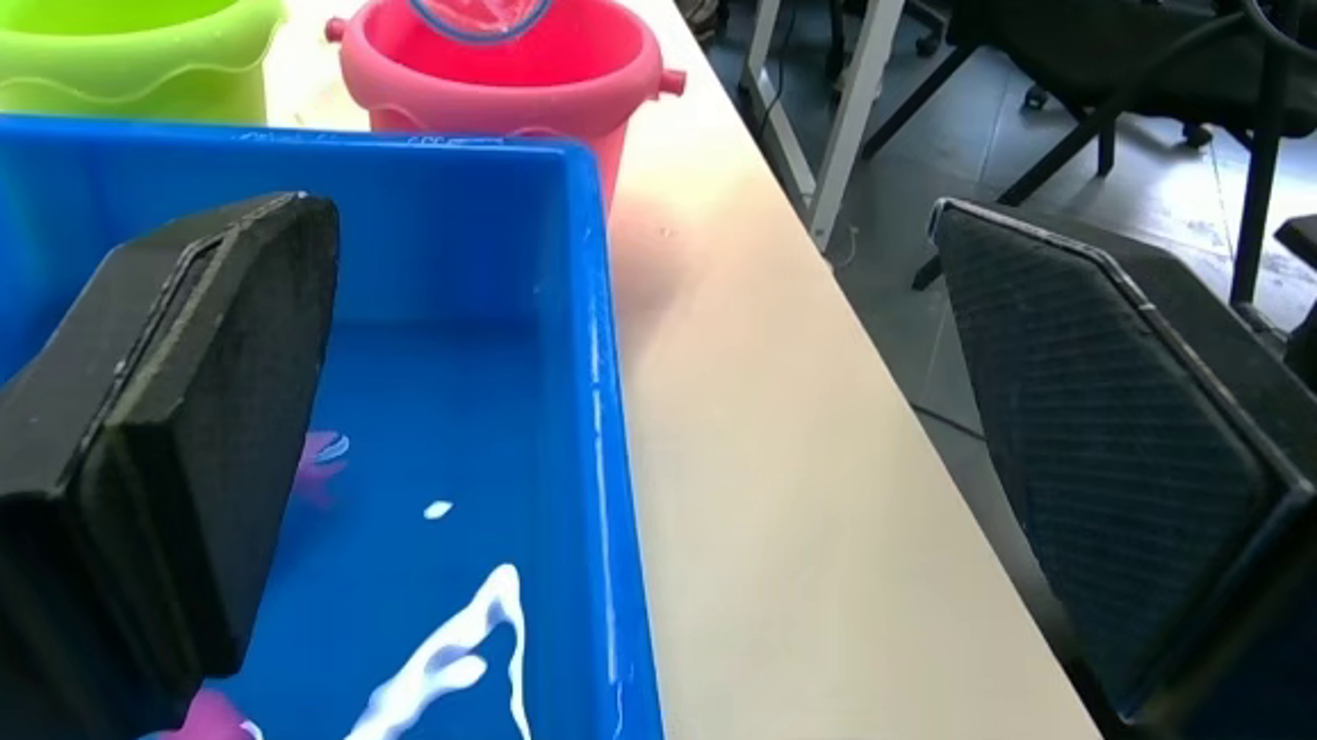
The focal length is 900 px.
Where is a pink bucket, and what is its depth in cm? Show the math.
Location: (579, 62)
Endpoints: (353, 21), (635, 109)
Span in pixels = √((635 − 353)² + (109 − 21)²) = 295 px
True span ≈ 10.2 cm
Distance = focal length × true span / span in pixels = 900 × 10.2 / 295 = 31.1 cm
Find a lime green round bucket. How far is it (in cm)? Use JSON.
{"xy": [94, 55], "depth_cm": 28.2}
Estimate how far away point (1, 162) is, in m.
0.265
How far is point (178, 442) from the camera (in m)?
0.058
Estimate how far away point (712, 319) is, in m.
0.341
